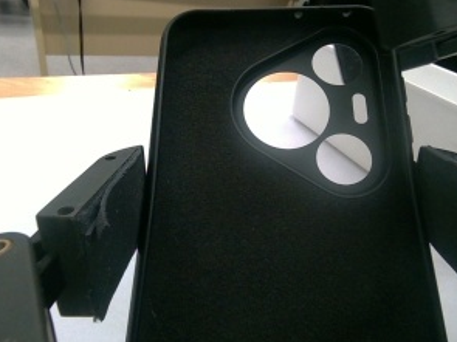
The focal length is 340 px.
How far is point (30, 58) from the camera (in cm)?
211.2
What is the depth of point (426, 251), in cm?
8.2
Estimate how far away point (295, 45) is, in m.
0.104
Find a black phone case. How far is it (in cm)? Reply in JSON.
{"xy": [284, 262], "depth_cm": 8.1}
